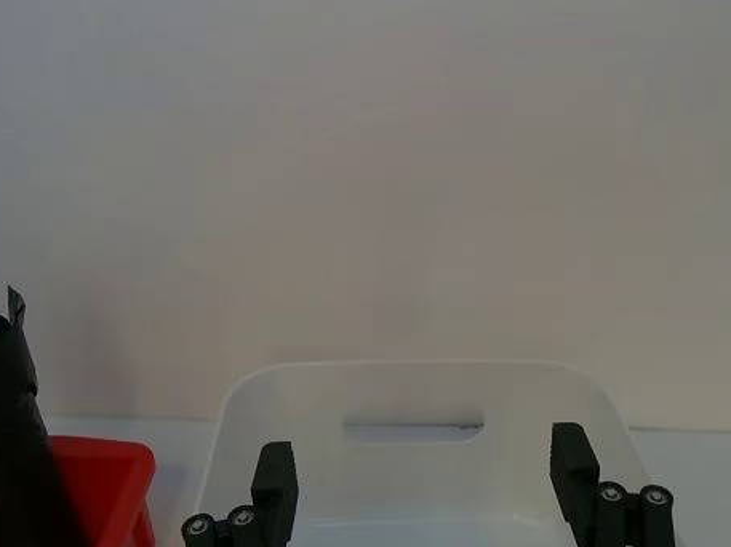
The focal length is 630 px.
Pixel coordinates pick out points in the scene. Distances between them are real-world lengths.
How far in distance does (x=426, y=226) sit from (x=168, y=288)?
6.55 inches

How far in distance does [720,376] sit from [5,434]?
0.427 metres

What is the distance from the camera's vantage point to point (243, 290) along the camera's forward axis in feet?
1.318

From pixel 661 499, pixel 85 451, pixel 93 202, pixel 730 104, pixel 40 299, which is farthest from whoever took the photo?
pixel 40 299

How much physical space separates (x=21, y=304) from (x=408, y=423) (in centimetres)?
20.6

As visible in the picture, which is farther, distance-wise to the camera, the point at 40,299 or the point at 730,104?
the point at 40,299

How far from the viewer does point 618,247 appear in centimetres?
37.0

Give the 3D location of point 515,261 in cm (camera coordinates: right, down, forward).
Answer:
(9.2, -0.7, 38.0)

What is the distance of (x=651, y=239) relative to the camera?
0.366 meters

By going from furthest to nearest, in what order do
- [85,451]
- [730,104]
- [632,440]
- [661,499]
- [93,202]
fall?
[93,202] > [85,451] > [730,104] > [632,440] > [661,499]

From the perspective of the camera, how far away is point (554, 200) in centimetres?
35.6

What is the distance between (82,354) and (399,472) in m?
0.228

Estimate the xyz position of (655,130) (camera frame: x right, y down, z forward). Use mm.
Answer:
(157, -78, 328)

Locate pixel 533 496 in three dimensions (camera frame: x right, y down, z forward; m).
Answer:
(0.102, 0.135, 0.378)

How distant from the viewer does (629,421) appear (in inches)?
17.68

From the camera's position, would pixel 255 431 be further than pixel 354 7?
Yes

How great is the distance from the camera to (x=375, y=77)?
323mm

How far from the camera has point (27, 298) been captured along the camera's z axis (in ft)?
1.351

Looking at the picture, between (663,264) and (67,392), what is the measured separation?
40.9cm

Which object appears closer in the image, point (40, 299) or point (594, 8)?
point (594, 8)

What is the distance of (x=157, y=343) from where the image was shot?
428mm

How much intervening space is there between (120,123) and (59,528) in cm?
21.3

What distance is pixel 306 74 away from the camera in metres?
0.324
